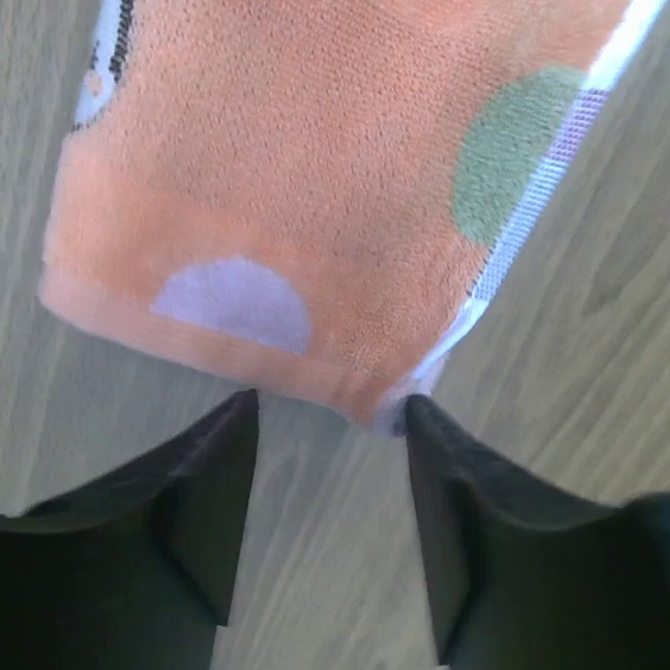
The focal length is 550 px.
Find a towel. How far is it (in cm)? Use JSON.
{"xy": [303, 187], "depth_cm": 13.4}
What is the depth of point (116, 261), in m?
0.133
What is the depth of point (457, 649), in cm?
8.6
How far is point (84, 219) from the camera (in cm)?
13.0
